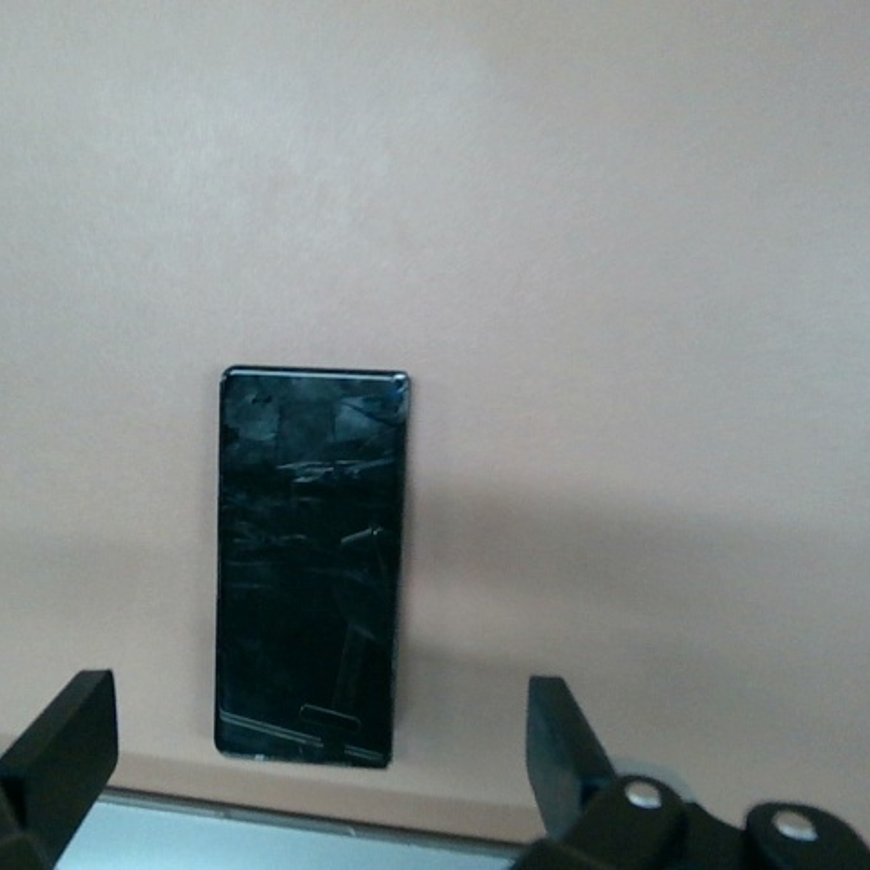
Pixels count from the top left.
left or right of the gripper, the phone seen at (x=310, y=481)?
The answer is left.
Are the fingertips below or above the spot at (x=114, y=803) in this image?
The fingertips appear above the spot at (x=114, y=803) in the image.
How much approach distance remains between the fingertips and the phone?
Roughly 0.101 meters ahead of the tips.
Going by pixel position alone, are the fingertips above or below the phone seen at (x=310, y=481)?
The fingertips appear below the phone seen at (x=310, y=481) in the 2D image.
